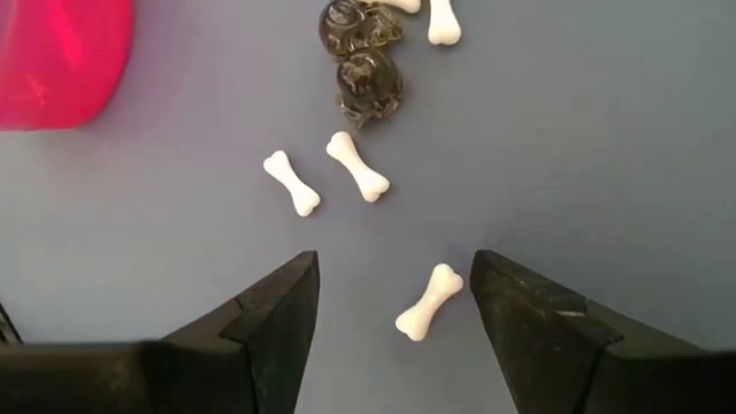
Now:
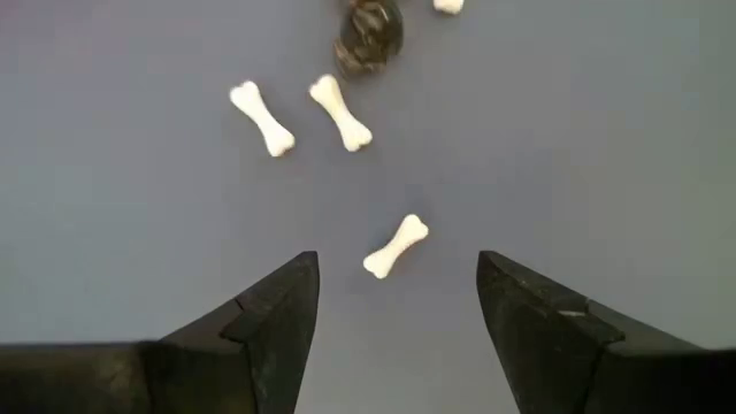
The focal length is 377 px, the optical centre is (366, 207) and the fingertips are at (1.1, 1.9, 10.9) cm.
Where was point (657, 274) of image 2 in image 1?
out of view
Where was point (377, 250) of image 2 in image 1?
[409, 308]
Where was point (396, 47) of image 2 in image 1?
[394, 90]
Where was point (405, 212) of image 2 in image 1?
[434, 262]
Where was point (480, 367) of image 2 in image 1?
out of view
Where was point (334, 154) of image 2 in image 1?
[358, 207]
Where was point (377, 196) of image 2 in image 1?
[404, 246]
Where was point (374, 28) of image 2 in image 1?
[365, 77]
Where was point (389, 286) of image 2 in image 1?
[427, 349]
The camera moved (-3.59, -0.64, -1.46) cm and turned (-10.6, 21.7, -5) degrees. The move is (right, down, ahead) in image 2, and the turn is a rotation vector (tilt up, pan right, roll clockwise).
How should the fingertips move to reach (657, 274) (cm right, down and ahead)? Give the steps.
Same point in image 1: out of view, so can't triangulate
Estimated depth: about 12.7 cm
Right of the camera: about 10.0 cm
Down from the camera: about 2.3 cm
Offset = (right, down, depth) - fingertips = (10.0, 2.3, 12.7) - (1.1, 1.9, 10.9) = (8.9, 0.4, 1.8) cm
Between the fingers? no
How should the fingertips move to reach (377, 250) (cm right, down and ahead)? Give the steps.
Same point in image 1: (409, 308)
Lens distortion: small
Without the rotation = (409, 308) rotated by (10.6, -21.7, 5) degrees = (258, 234)
Parallax in x = 258 - 377 = -119 px
Pixels from centre = 258 - 366 = -108 px
Depth = (focal length * move right - pixels from centre * move ahead) / parallax = (377 * (-3.59) - (-108) * (-1.46)) / (-119) = (-1353.43 - 157.68) / (-119) = -1511.11 / (-119) = 12.7 cm
Right of the camera = (x - centre x) * depth / focal length = (377 - 366) * 12.7 / 377 = 0.4 cm
Down from the camera = (y - centre y) * depth / focal length = (250 - 207) * 12.7 / 377 = 1.4 cm
Offset = (right, down, depth) - fingertips = (0.4, 1.4, 12.7) - (1.1, 1.9, 10.9) = (-0.7, -0.5, 1.8) cm
Between the fingers? no
